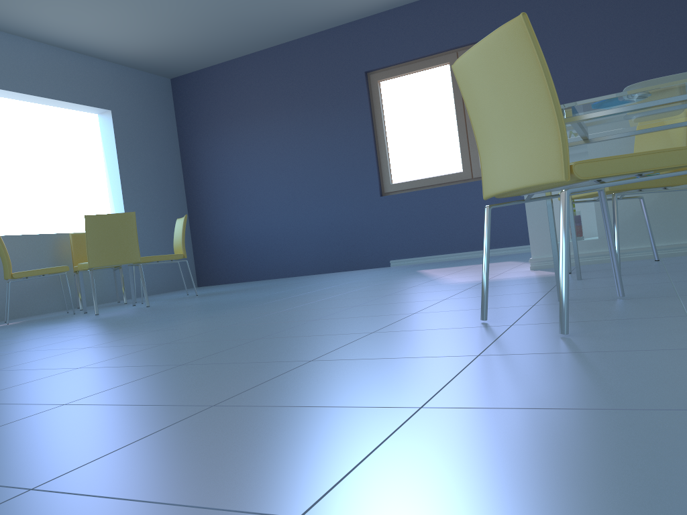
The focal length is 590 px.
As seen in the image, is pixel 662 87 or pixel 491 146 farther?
pixel 662 87

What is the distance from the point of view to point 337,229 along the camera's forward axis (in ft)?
20.4

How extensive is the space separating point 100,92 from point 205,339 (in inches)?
196

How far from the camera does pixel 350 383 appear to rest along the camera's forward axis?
109 cm

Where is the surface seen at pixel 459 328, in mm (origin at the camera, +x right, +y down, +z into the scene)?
(304, 187, 1556)

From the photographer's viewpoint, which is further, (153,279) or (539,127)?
(153,279)

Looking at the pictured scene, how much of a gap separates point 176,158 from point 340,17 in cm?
256

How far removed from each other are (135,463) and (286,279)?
522 centimetres

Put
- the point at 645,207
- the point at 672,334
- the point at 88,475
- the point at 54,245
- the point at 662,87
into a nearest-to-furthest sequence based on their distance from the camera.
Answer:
the point at 88,475 < the point at 672,334 < the point at 662,87 < the point at 645,207 < the point at 54,245

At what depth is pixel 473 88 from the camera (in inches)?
59.5

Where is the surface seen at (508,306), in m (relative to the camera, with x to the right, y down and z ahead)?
(0.52, 0.15, 1.88)

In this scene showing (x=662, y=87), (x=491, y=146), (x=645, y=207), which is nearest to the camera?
(x=491, y=146)

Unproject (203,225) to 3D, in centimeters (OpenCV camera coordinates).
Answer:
(-165, -38, 701)

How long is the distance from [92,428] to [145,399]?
0.58 ft

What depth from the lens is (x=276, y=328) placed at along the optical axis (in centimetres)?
207

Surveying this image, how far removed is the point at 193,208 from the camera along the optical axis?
7.05m

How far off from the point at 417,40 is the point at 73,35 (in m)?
3.21

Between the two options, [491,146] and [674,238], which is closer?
[491,146]

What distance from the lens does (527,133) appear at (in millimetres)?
1365

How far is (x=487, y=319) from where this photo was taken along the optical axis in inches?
65.3

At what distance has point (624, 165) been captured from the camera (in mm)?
1316

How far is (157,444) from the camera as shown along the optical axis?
86cm

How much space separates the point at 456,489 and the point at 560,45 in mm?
5306
